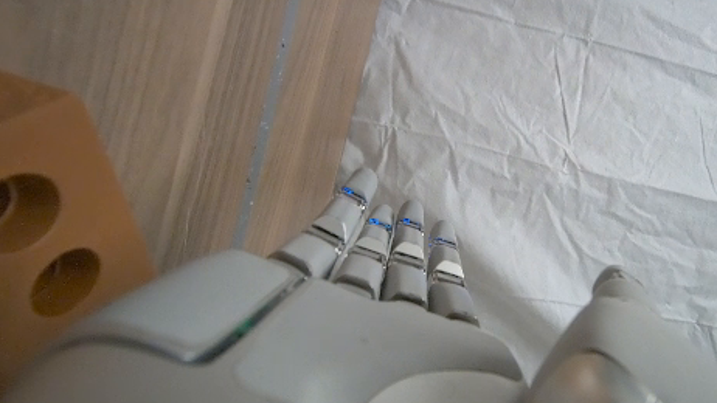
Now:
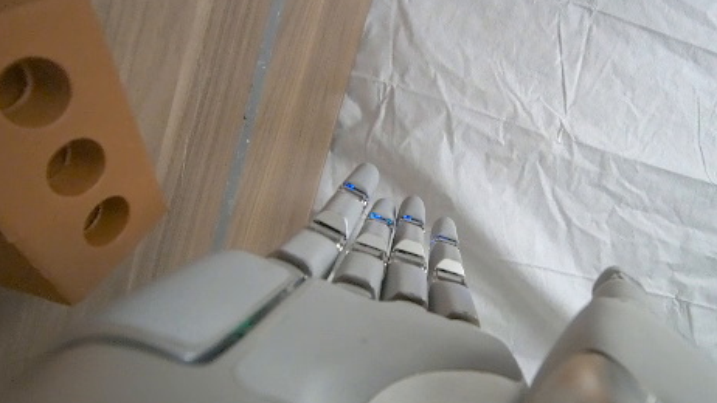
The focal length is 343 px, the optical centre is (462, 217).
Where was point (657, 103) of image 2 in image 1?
[659, 126]
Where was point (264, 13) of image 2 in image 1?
[266, 74]
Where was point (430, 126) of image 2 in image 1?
[434, 165]
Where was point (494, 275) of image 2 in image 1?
[507, 312]
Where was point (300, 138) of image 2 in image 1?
[303, 190]
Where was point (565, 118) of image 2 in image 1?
[569, 148]
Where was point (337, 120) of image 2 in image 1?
[340, 165]
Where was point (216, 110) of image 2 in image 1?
[219, 178]
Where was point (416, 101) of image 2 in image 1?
[418, 141]
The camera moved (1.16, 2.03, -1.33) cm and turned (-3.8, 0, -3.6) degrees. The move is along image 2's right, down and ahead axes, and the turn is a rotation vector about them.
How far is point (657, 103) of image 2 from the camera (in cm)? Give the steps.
Same point in image 1: (659, 126)
Lens distortion: small, but non-square pixels can throw off triangulation
Depth by eye ~ 58.6 cm
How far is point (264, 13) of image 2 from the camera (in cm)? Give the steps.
Same point in image 1: (266, 74)
Lens distortion: small, but non-square pixels can throw off triangulation
Depth by eye ~ 27.4 cm
